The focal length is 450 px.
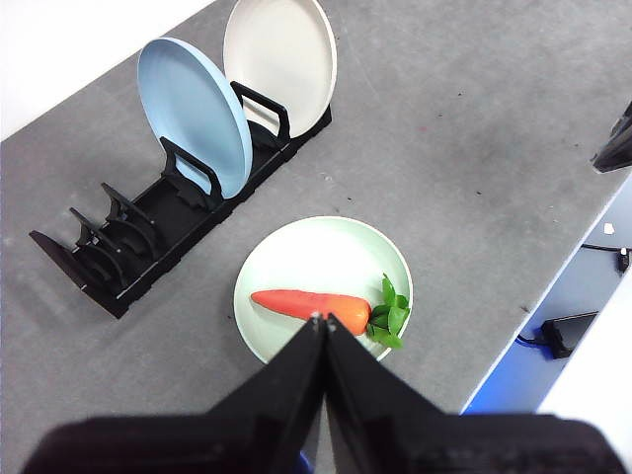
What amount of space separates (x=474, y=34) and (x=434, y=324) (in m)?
0.520

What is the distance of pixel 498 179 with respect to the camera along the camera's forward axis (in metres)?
0.589

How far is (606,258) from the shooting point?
4.504ft

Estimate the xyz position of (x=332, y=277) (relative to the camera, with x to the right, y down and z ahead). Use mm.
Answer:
(11, 48, 535)

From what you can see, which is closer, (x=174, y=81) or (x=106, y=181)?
(x=174, y=81)

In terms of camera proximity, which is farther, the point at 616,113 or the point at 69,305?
the point at 616,113

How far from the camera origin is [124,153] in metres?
0.693

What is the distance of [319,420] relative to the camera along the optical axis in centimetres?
11.5

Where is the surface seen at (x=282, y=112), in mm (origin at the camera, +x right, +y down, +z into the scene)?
(-54, -167, 597)

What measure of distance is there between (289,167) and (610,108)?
0.460m

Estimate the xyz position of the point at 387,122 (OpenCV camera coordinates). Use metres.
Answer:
(0.095, -0.170, 0.664)

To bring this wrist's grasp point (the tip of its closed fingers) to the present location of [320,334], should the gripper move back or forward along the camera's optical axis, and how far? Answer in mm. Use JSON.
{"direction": "back", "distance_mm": 19}

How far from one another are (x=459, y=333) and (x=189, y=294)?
320 mm

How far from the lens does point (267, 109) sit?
0.646 m

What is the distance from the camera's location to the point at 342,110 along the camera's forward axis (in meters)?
0.690

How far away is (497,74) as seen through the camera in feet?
2.274

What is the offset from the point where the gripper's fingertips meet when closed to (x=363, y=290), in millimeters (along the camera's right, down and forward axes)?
(47, 35, 389)

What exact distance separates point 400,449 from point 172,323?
1.702 ft

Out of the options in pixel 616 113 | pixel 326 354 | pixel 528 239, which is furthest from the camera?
pixel 616 113

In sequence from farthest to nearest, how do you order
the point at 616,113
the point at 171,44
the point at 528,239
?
the point at 616,113
the point at 528,239
the point at 171,44

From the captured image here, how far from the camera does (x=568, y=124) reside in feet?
2.050

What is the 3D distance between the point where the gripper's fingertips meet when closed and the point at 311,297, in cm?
37.7

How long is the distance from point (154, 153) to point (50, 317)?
27.5 centimetres

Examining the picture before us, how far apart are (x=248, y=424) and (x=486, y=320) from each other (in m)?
0.480

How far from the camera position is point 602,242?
54.93 inches

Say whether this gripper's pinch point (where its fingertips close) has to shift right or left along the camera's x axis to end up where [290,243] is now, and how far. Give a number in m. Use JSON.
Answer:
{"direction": "left", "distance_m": 0.040}

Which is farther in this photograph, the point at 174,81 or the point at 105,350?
the point at 174,81
